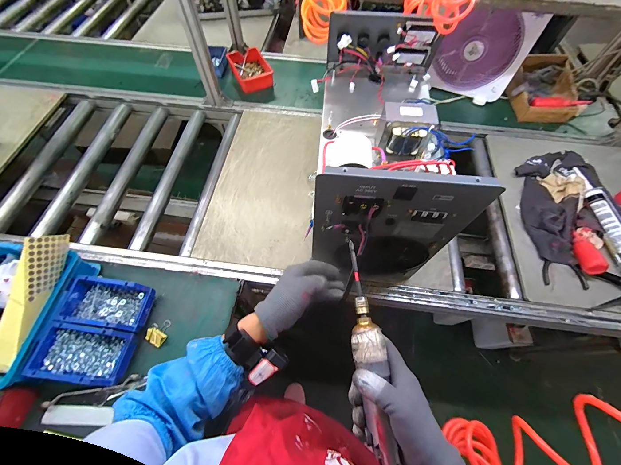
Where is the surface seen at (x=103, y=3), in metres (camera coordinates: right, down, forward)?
(-1.152, -1.278, 1.486)

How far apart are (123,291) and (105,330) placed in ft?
0.344

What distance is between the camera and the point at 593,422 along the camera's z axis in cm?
129.2

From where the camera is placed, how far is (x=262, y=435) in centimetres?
28.3

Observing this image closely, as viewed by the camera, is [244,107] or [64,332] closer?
[64,332]

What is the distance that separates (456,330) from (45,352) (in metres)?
1.537

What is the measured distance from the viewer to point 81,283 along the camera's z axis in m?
0.605

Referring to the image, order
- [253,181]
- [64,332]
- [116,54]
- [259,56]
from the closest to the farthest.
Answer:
[64,332] → [253,181] → [259,56] → [116,54]

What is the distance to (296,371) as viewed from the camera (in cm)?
160.3

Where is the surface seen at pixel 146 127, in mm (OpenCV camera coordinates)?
(-599, -385, 975)

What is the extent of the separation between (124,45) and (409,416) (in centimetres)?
166.8

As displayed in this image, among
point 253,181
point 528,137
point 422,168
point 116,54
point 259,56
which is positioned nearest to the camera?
point 422,168

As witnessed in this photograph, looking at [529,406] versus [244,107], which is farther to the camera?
[529,406]

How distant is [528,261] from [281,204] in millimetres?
710

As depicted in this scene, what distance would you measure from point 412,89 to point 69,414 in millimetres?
1055

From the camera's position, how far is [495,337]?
122.3 cm

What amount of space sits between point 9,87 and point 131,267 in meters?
0.955

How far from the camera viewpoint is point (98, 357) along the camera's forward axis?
0.556 metres

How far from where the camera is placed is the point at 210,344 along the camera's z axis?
0.377 metres

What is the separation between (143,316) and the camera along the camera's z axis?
608 mm

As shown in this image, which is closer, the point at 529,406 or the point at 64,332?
the point at 64,332

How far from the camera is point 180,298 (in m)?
0.664

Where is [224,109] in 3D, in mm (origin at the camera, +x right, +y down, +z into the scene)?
(-331, -472, 1024)
